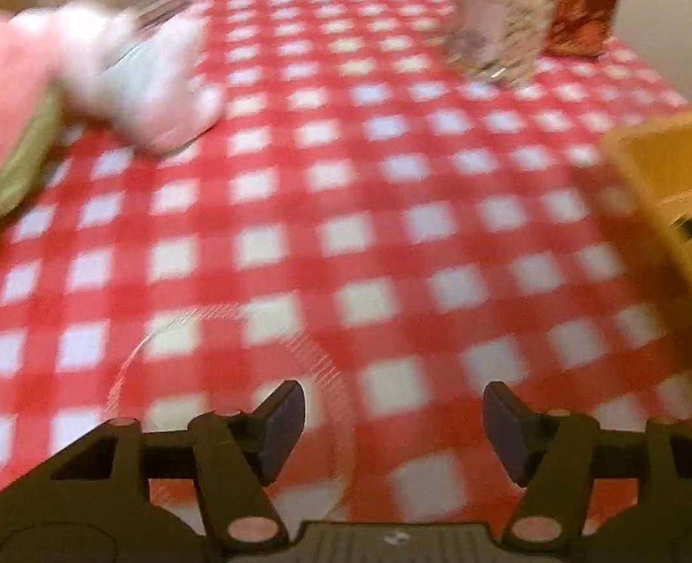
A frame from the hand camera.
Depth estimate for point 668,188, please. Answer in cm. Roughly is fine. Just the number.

32

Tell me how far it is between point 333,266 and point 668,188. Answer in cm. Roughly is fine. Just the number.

27

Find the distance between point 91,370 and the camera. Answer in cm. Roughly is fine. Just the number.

23

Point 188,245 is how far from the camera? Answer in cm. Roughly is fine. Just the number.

29

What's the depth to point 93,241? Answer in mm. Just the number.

287

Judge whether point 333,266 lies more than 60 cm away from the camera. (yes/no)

No.

